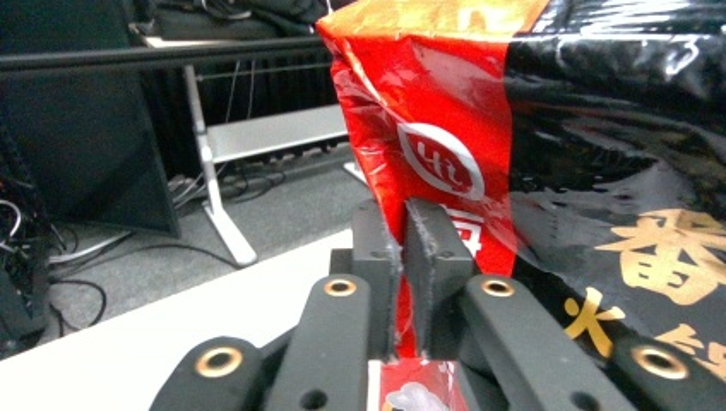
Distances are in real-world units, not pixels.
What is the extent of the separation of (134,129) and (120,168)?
17.6cm

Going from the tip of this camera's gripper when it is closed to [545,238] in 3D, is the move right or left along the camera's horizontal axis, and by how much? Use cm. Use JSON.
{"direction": "right", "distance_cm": 3.5}

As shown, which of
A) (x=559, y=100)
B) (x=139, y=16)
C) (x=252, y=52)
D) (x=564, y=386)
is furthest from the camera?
(x=139, y=16)

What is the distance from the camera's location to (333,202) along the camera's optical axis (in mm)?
1713

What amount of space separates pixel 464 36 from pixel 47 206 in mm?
1733

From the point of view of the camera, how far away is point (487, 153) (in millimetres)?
89

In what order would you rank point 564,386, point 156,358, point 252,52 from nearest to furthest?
point 564,386
point 156,358
point 252,52

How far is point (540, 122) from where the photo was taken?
0.260 ft

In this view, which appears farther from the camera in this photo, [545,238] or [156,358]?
[156,358]

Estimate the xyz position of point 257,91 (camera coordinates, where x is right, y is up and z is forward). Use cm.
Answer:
(-44.4, 48.1, 156.3)

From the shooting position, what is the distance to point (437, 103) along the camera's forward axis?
0.089 metres

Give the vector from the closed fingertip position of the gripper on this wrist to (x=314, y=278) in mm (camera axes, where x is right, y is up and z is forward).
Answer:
(-54, -59, 226)

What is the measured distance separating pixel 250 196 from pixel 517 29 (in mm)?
1757

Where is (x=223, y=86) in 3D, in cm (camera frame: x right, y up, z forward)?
(-55.5, 47.4, 147.1)

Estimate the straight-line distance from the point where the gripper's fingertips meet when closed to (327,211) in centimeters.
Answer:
154.6

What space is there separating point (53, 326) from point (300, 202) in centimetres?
95.5

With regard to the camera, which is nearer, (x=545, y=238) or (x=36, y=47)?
(x=545, y=238)

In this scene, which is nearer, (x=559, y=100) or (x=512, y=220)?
(x=559, y=100)

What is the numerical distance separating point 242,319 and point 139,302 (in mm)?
1124

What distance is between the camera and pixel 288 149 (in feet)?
6.499

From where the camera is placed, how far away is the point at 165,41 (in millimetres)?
931

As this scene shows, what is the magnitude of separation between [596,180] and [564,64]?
0.085 feet

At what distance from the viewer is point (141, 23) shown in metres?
1.068

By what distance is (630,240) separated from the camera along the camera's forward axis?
0.081 m

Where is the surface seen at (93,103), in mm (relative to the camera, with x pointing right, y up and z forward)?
(-788, 299, 1076)

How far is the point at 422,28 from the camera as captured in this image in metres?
0.084

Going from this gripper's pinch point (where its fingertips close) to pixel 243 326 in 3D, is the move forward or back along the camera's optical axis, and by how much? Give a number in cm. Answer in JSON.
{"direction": "forward", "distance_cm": 17.7}
